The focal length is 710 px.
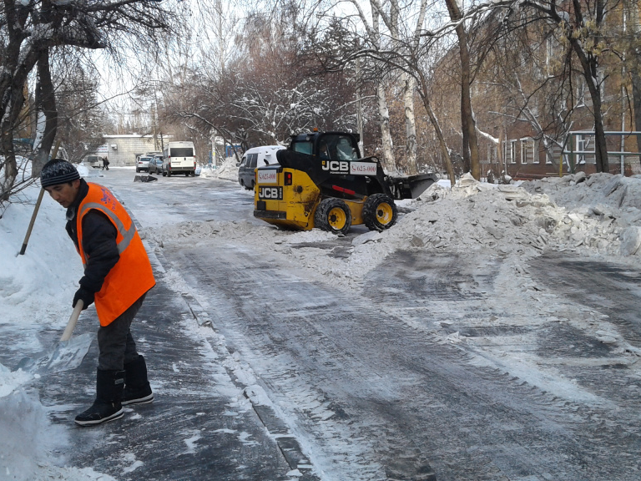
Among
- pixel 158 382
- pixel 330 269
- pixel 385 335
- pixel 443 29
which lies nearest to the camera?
pixel 158 382

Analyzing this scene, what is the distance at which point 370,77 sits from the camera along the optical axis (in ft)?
75.4

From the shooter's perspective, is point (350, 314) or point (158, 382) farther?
point (350, 314)

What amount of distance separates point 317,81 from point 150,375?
35020 millimetres

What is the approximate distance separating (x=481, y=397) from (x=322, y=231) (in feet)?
31.4

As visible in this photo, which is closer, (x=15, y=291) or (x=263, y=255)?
(x=15, y=291)

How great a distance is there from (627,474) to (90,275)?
323cm

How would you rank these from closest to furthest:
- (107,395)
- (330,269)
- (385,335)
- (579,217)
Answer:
(107,395)
(385,335)
(330,269)
(579,217)

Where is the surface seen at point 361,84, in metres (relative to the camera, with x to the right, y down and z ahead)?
(1.43, -5.39, 24.50)

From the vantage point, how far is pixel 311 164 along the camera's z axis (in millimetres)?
14436

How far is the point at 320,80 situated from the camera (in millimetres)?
38284

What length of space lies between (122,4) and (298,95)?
89.2 feet

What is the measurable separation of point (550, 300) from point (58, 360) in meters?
5.32

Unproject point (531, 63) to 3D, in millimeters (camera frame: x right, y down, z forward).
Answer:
(6997, -5863, 23584)

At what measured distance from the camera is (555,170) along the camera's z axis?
33791 mm

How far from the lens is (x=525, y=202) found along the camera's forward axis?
13.6 metres

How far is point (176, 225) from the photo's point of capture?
1610 cm

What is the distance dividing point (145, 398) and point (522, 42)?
16.9 m

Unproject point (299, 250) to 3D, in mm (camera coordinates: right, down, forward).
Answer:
(-373, 182, 12364)

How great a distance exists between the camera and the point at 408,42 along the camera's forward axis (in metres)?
20.9

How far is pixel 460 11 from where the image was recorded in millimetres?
20252

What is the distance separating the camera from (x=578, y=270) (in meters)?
9.82
